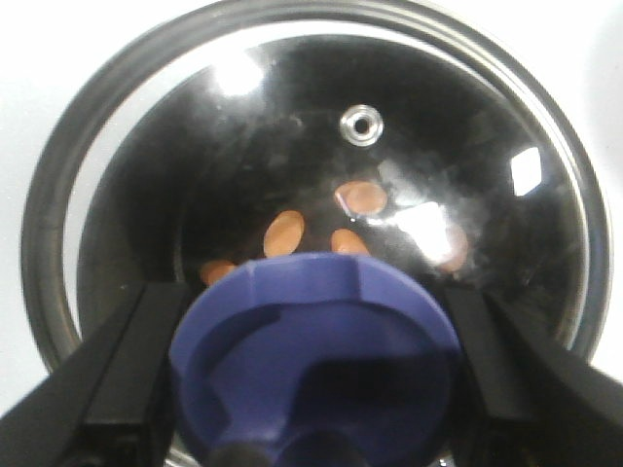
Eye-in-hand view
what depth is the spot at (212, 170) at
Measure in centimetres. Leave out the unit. 29.5
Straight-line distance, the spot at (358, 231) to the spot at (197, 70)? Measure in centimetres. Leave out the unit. 13.9
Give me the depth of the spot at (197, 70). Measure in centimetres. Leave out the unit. 14.6
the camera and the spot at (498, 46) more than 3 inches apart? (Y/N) Y
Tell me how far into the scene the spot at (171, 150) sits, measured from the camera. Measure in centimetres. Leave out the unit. 25.4
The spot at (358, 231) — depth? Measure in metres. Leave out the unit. 0.259
